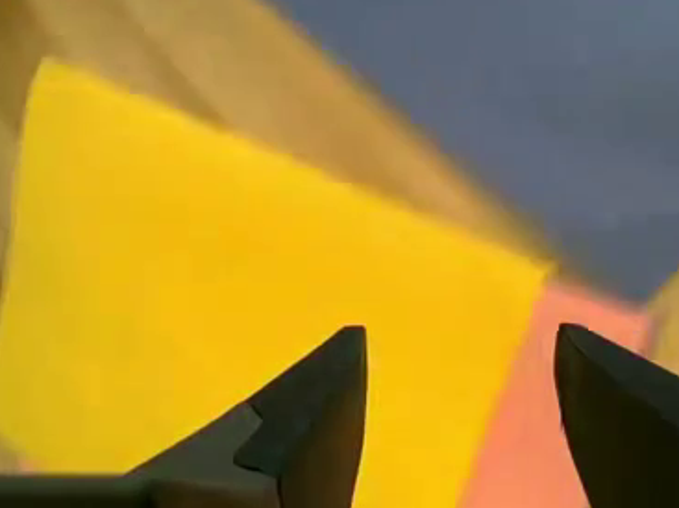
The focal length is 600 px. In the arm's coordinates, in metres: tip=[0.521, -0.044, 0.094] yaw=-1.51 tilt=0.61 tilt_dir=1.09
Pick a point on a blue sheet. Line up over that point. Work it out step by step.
Blue sheet: pixel (618, 56)
Where the gripper would land: (603, 294)
Offset right in the picture ~ 0.004 m
Offset up in the picture ~ 0.075 m
Picture right, in the arm's axes = (cos(yaw), sin(yaw)) = (cos(-1.51), sin(-1.51)) = (0.061, -0.998)
Picture up, in the arm's axes = (-sin(yaw), cos(yaw)) = (0.998, 0.061)
Move = offset right * picture right + offset up * picture up = 0.004 * (0.061, -0.998) + 0.075 * (0.998, 0.061) = (0.075, 0.001) m
Goal = tip + move = (0.521, -0.044) + (0.075, 0.001) = (0.596, -0.043) m
Distance to move = sqrt(0.075**2 + 0.001**2) = 0.075 m
Lined up to begin with (within 0.02 m)? 0.075 >= 0.02, so no
